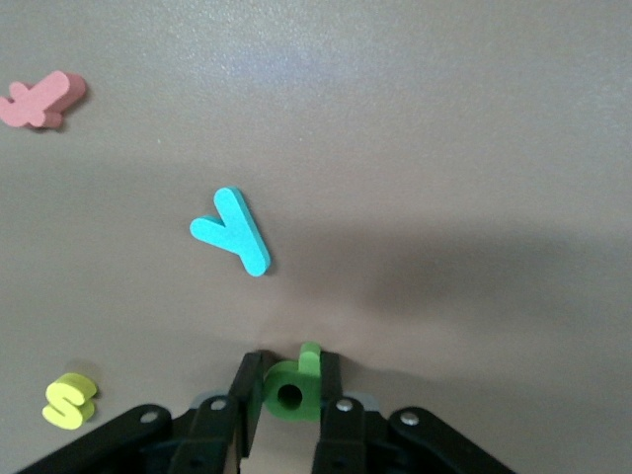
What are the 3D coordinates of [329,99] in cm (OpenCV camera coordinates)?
(0.4, -4.9, 13.5)

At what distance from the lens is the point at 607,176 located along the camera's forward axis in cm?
12.8

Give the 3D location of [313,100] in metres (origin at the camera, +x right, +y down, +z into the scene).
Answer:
(-0.002, -0.049, 0.136)

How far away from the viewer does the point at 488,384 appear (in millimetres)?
150

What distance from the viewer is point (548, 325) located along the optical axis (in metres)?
0.142

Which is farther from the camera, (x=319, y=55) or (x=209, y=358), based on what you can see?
(x=209, y=358)

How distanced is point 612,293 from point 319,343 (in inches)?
4.33

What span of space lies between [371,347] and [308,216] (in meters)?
0.058

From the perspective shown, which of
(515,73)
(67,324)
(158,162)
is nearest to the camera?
(515,73)

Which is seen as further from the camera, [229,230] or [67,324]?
[67,324]

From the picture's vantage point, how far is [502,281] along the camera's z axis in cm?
14.1

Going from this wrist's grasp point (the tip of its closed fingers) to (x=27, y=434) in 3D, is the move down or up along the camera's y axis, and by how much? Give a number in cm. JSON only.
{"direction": "down", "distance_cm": 3.9}

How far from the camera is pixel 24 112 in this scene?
5.63 inches

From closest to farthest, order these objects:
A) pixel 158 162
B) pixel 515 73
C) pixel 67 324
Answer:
1. pixel 515 73
2. pixel 158 162
3. pixel 67 324

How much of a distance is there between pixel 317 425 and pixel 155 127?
14.0cm

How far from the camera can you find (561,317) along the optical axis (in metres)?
0.140

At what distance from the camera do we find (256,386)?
14.6 cm

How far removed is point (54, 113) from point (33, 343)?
10.8 cm

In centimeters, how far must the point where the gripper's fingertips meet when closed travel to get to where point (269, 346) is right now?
1.8

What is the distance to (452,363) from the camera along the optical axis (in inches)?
5.93

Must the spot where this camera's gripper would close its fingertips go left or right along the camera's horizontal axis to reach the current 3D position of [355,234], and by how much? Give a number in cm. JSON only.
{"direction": "right", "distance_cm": 2.5}

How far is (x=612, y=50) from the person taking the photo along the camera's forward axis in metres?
0.120

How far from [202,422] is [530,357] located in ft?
0.396

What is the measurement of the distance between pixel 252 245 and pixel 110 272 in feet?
0.227

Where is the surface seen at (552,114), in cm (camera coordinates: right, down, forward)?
(7.8, -4.1, 12.6)

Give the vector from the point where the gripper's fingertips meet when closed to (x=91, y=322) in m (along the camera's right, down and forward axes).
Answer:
(-0.091, -0.022, 0.007)

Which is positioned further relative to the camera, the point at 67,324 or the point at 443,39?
the point at 67,324
